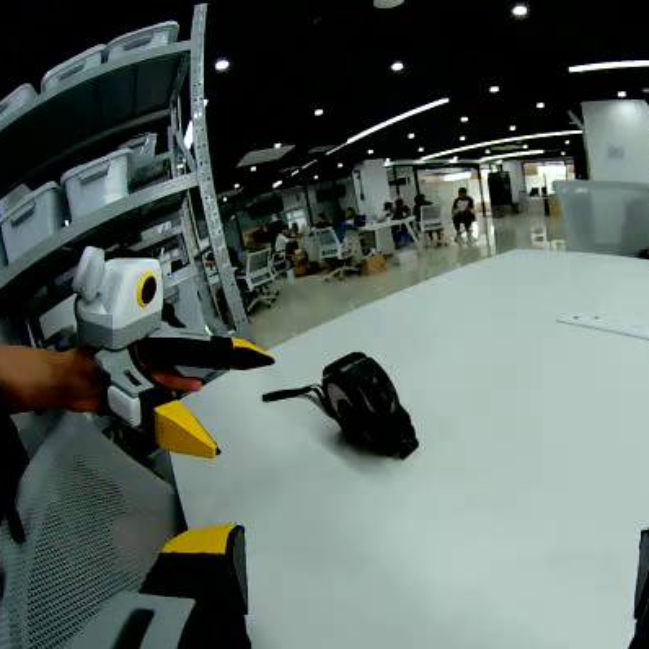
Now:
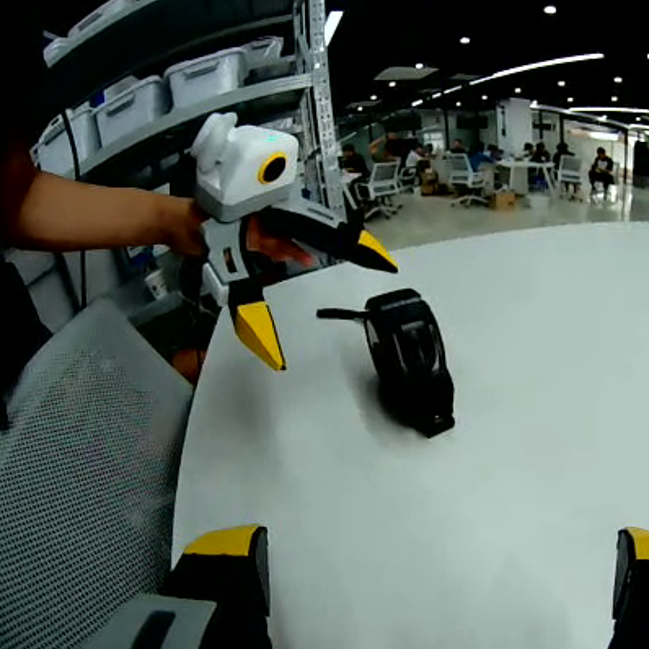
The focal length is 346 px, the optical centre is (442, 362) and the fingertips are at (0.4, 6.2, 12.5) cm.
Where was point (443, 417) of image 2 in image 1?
[409, 439]
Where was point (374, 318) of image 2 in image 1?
[336, 380]
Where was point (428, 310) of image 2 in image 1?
[375, 363]
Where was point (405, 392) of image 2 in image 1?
[375, 429]
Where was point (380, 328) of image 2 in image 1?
[345, 385]
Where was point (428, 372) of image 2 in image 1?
[388, 410]
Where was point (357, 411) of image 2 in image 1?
[337, 458]
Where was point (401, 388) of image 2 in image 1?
[372, 427]
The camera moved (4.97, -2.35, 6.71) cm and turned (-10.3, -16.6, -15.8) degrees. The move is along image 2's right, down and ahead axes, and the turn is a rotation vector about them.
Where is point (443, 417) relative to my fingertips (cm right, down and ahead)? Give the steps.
In image 1: (409, 439)
Lens distortion: small
Corrected for the turn = (409, 439) rotated by (10.3, 16.6, 15.8) degrees = (498, 378)
Parallax in x = 498 - 443 = 55 px
Pixels from centre = 498 - 442 = 56 px
Depth = (focal length × move right - pixels from centre × move ahead) / parallax = (346 × 4.97 - 56 × 6.71) / 55 = (1719.62 - 375.76) / 55 = 1343.86 / 55 = 24.4 cm
Right of the camera = (x - centre x) × depth / focal length = (443 - 442) × 24.4 / 346 = 0.1 cm
Down from the camera = (y - centre y) × depth / focal length = (417 - 362) × 24.4 / 346 = 3.9 cm
Offset = (right, down, depth) - fingertips = (0.1, 3.9, 24.4) - (0.4, 6.2, 12.5) = (-0.3, -2.3, 11.9) cm
Between the fingers? no
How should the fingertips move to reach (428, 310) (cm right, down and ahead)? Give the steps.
In image 1: (375, 363)
Lens distortion: small
Corrected for the turn = (375, 363) rotated by (10.3, 16.6, 15.8) degrees = (486, 296)
Parallax in x = 486 - 428 = 58 px
Pixels from centre = 486 - 442 = 44 px
Depth = (focal length × move right - pixels from centre × move ahead) / parallax = (346 × 4.97 - 44 × 6.71) / 58 = (1719.62 - 295.24) / 58 = 1424.38 / 58 = 24.6 cm
Right of the camera = (x - centre x) × depth / focal length = (428 - 442) × 24.6 / 346 = -1.0 cm
Down from the camera = (y - centre y) × depth / focal length = (310 - 362) × 24.6 / 346 = -3.7 cm
Offset = (right, down, depth) - fingertips = (-1.0, -3.7, 24.6) - (0.4, 6.2, 12.5) = (-1.4, -9.9, 12.1) cm
Between the fingers? no
